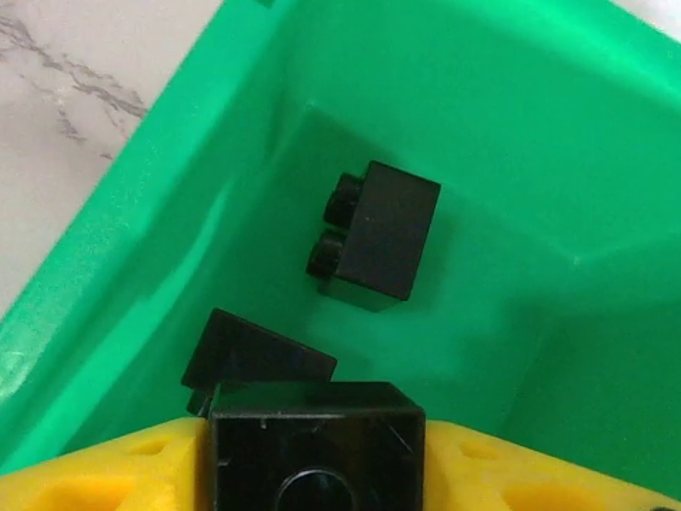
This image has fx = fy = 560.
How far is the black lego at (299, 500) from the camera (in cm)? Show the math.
Physical size ≈ 3.1 cm
Opposite edges: (210, 500), (422, 500)
Size in the image = 422 - 210 = 212 px
Depth = focal length × physical size / size in the image = 560 × 3.1 / 212 = 8.2 cm
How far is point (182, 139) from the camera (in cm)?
8.9
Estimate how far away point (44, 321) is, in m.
0.080
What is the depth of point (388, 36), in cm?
11.8
